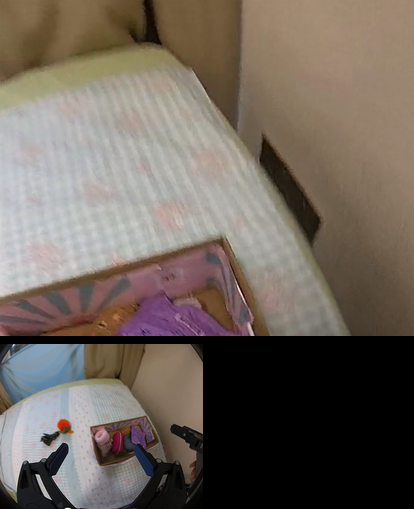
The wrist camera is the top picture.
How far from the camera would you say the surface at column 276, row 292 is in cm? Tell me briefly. Its depth is about 40.2 cm.
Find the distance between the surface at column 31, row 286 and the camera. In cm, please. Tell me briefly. Close to 39.8 cm.
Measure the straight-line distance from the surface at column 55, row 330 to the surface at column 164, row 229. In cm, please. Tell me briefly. Around 17.8 cm.
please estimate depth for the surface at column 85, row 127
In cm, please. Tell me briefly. 58.5 cm, roughly.
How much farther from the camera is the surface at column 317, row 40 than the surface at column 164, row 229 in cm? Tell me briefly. About 10.2 cm further away.
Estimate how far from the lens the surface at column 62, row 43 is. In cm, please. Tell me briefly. Looks like 72.4 cm.
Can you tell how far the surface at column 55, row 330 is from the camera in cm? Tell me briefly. 35.0 cm from the camera.
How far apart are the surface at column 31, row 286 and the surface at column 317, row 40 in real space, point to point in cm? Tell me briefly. 54.5 cm or so.
